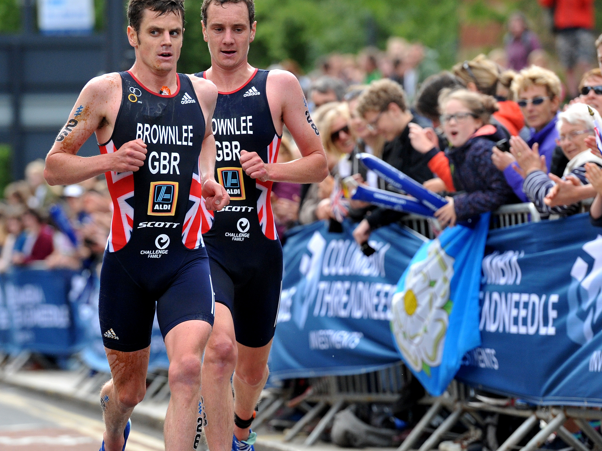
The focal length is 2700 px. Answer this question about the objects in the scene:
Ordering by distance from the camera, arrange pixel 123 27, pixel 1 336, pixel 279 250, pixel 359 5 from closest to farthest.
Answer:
pixel 279 250 < pixel 123 27 < pixel 1 336 < pixel 359 5

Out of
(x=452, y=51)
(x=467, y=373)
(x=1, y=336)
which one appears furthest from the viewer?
(x=452, y=51)

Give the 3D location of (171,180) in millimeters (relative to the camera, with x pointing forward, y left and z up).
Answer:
(12413, 596, 207)

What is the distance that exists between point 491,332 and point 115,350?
539cm

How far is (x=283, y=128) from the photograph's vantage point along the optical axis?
701 inches

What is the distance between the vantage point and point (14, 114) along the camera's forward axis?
3937cm

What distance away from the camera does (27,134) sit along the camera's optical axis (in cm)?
4084

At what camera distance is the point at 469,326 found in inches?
704

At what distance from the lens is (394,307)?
1864 cm

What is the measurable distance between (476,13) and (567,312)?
125 ft

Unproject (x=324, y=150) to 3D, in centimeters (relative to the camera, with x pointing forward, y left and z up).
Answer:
(1424, -12, 40)

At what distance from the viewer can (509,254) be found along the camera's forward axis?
17433 mm

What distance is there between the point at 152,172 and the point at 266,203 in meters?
1.71

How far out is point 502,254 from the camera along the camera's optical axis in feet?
57.8

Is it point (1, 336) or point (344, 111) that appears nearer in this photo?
point (344, 111)

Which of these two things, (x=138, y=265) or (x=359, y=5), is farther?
(x=359, y=5)

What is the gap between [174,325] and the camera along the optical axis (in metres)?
12.2

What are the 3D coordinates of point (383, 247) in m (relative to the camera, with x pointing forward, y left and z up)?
(19.98, -0.61, -0.16)

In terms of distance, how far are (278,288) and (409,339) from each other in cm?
443

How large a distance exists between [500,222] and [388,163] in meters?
2.07

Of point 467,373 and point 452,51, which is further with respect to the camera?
point 452,51

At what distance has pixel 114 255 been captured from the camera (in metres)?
12.5

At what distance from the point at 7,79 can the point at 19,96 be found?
304 mm
